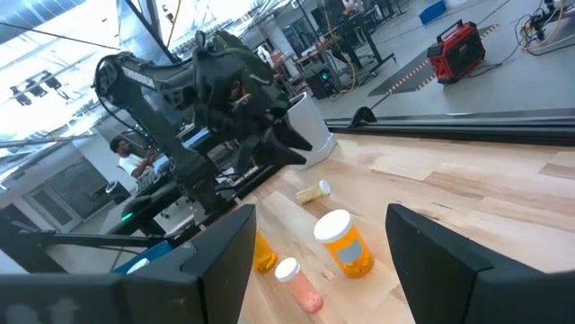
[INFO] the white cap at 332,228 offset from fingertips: 0.034 m right, 0.120 m down, 0.171 m forward.
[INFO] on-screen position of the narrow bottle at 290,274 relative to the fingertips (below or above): Below.
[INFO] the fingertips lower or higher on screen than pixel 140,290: Higher.
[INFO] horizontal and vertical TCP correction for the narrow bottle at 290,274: 0.011 m left, 0.156 m down.
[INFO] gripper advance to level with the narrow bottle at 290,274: 0.142 m.
